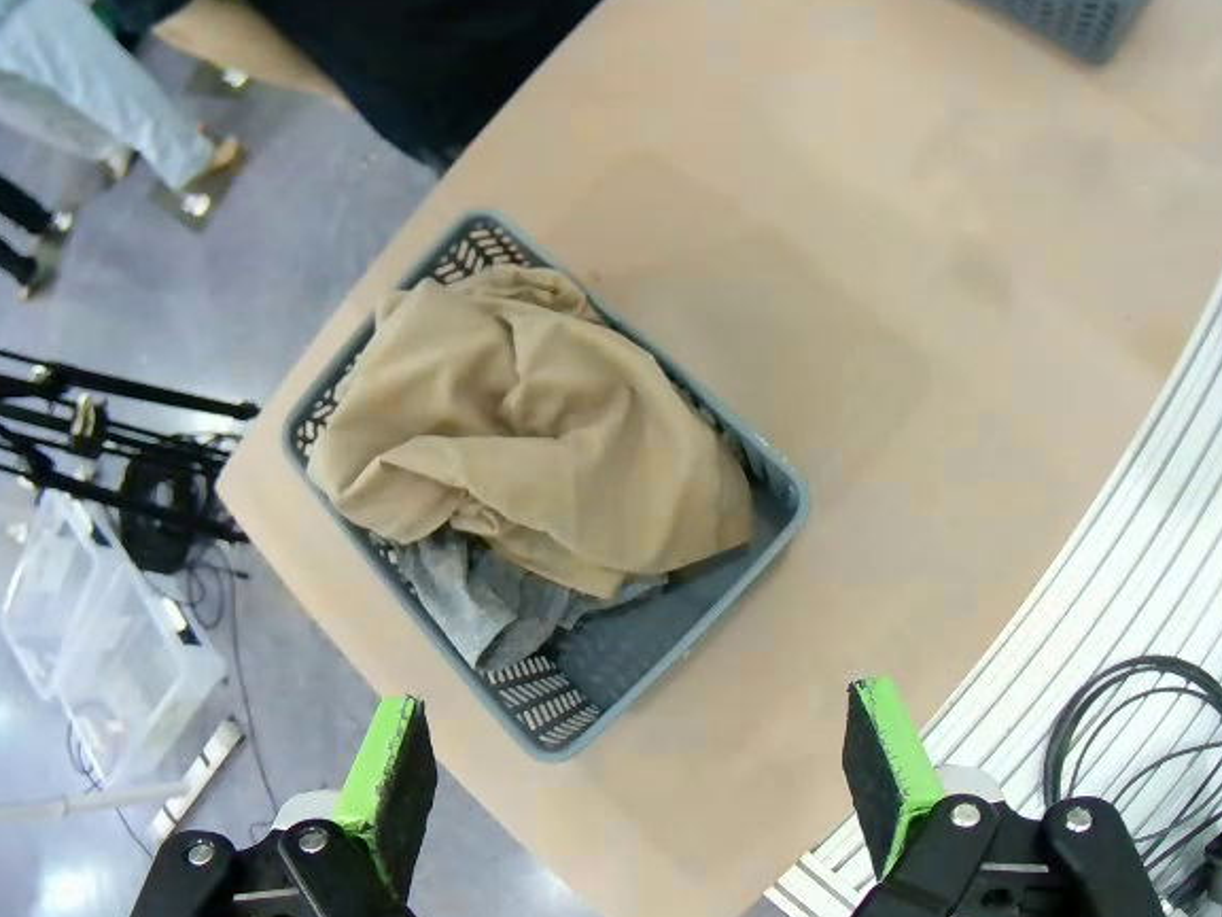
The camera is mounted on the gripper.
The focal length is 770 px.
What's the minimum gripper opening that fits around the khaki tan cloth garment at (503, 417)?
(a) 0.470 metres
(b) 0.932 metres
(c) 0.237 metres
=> (c)
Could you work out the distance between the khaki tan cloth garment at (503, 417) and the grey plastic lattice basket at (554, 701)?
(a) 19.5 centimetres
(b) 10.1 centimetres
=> (a)
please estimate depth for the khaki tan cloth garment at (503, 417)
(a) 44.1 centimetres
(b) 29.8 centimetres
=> (a)
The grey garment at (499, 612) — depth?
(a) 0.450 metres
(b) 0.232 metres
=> (a)
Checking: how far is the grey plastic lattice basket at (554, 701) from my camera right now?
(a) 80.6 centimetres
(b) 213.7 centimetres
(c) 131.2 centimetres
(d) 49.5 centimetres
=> (d)
